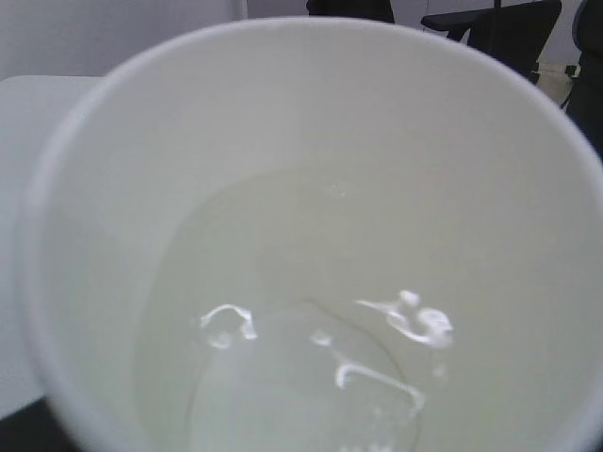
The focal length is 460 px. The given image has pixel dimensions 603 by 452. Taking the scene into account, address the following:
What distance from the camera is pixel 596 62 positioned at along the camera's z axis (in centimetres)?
37.4

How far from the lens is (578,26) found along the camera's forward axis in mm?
378

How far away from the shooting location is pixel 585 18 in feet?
1.220

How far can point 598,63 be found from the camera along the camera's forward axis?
1.222 ft

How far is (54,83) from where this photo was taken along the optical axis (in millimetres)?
659

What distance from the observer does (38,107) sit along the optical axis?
60.0 cm

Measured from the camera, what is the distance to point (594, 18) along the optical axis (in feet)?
1.203

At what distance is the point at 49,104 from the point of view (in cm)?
60.7
